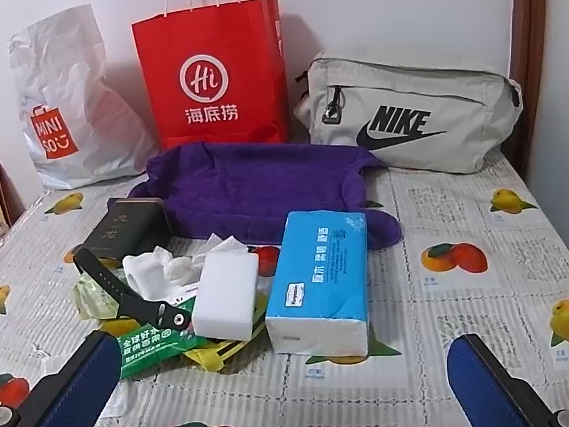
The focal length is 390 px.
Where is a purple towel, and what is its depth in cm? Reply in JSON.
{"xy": [226, 190], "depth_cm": 59.3}
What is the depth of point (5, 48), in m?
0.66
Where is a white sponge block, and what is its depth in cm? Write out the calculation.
Position in the image: (226, 294)
Edge pixels: (197, 292), (254, 297)
Size in pixels = sqrt((254 - 197)^2 + (297 - 292)^2) = 57 px
Physical size ≈ 5.1 cm
Depth = focal length * physical size / size in pixels = 390 * 5.1 / 57 = 34.9 cm
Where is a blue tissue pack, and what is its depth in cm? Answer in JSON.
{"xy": [316, 311], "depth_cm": 32.0}
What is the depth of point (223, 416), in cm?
30.2
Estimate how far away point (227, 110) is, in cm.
62.7
